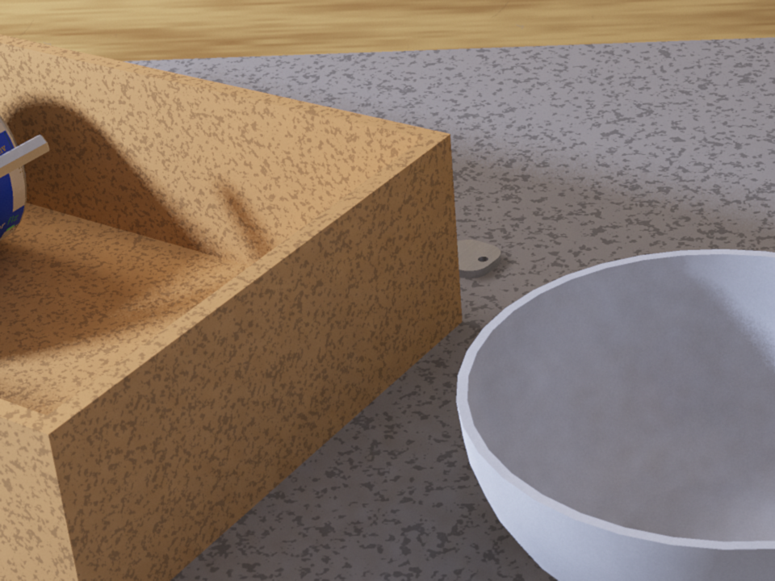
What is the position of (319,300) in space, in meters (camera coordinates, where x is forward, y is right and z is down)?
(0.587, -0.022, 0.003)

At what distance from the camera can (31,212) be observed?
2.501 ft

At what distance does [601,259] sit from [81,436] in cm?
26.1

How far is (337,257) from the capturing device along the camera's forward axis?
0.590 metres

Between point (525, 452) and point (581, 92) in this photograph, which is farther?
point (581, 92)

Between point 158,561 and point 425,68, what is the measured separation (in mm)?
377

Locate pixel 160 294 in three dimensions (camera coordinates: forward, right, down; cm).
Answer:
(69.7, -8.5, 0.1)

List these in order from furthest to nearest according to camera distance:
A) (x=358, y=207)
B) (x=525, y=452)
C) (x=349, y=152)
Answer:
1. (x=349, y=152)
2. (x=358, y=207)
3. (x=525, y=452)

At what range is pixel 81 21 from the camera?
114.3 centimetres

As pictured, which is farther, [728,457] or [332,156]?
[332,156]

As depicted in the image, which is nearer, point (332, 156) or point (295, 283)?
point (295, 283)

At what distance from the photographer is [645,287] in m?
0.581

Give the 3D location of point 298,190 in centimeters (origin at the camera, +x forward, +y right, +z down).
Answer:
(67.6, -3.2, -3.7)

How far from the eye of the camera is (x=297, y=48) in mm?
1140

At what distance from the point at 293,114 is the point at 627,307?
0.493 feet

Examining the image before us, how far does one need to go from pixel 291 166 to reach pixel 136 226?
94 mm

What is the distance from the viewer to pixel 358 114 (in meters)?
0.650

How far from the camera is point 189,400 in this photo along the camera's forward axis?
0.542 m

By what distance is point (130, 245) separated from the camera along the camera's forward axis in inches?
28.79

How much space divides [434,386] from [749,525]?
129 millimetres

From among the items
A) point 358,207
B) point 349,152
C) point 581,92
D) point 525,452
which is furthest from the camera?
point 581,92

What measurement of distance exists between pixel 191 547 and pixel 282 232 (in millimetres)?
166

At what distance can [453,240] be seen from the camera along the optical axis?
650 mm
